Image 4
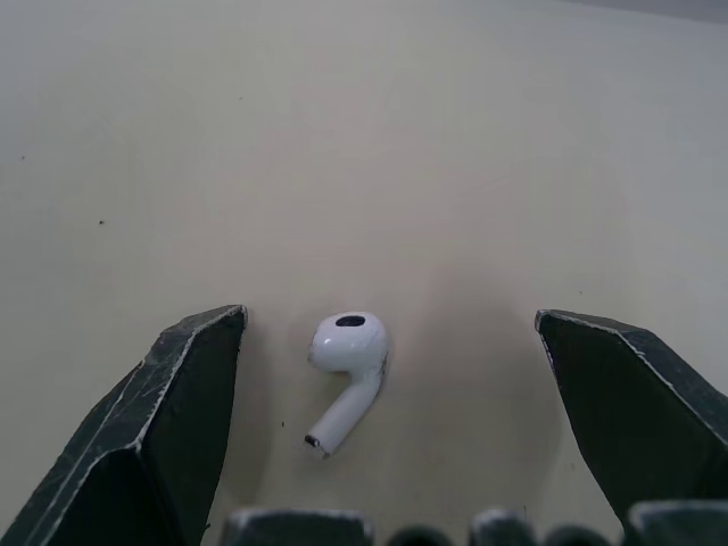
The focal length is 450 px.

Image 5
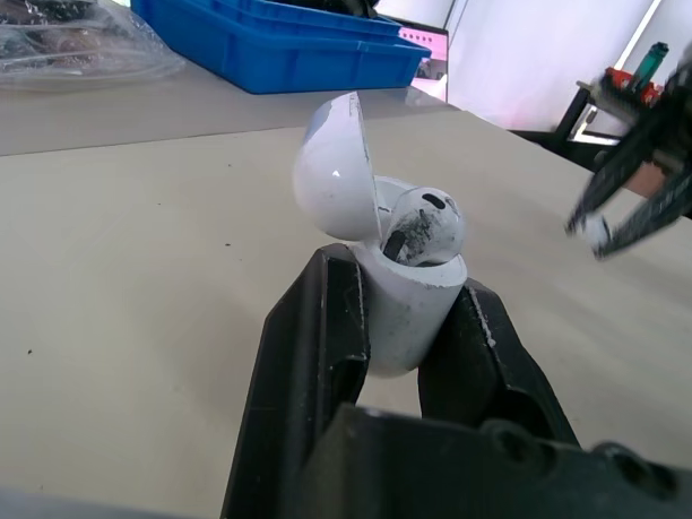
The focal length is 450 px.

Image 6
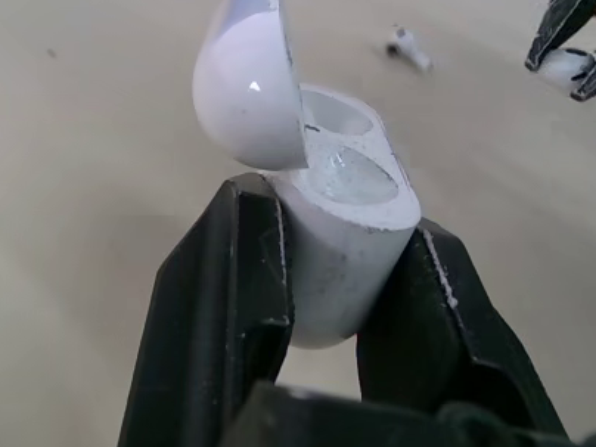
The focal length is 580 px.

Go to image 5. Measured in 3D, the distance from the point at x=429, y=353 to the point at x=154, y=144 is 11 in.
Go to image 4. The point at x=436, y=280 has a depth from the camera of 4 in.
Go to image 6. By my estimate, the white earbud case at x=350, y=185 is 3 in from the camera.
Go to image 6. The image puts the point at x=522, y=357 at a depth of 3 in.
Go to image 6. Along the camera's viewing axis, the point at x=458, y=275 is 3 in out.
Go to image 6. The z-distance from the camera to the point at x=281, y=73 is 3 in.
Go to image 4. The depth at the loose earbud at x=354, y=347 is 4 in.
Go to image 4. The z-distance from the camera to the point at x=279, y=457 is 4 in.
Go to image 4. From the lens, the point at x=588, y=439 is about 3 in away.
